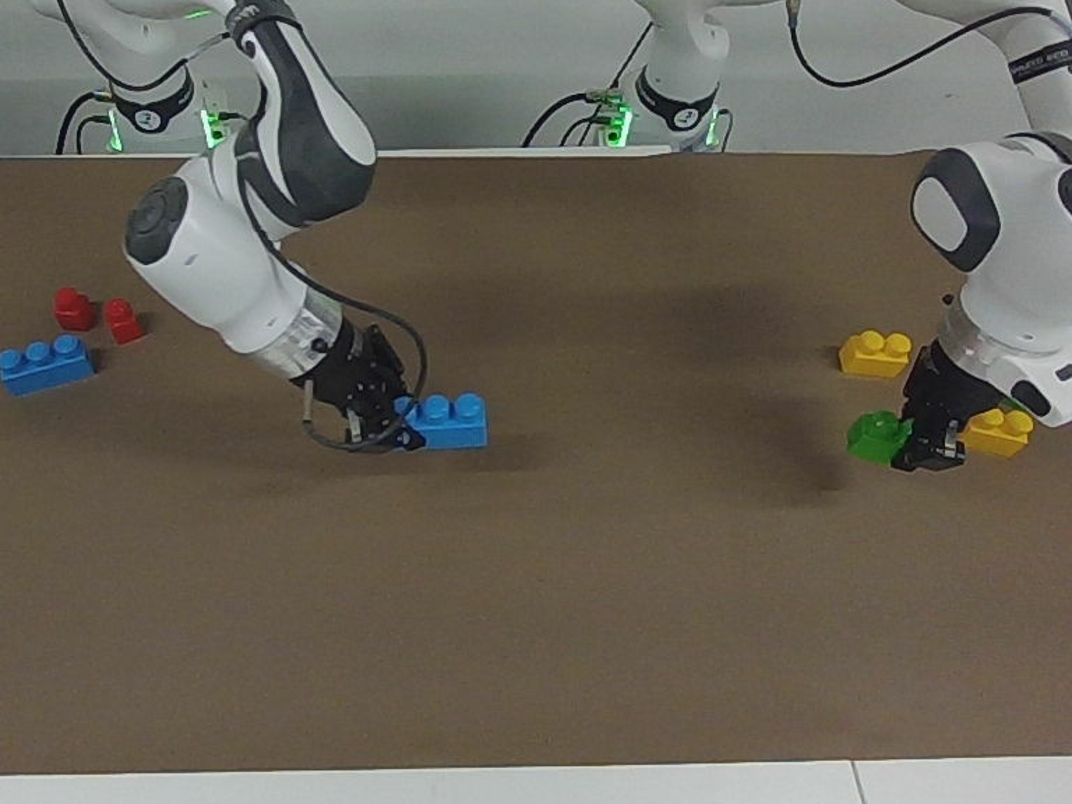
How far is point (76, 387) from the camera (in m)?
1.005
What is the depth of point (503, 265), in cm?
113.1
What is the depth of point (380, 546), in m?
0.906
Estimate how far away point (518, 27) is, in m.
1.822
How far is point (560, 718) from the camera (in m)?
0.810
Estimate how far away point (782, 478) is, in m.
0.953
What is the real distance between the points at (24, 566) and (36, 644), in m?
0.085
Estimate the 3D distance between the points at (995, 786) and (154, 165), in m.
1.296
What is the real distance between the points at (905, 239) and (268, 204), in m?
0.918
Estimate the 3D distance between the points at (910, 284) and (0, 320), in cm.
116.5
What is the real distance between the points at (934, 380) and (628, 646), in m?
0.382
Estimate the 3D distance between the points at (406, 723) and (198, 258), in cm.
48.4
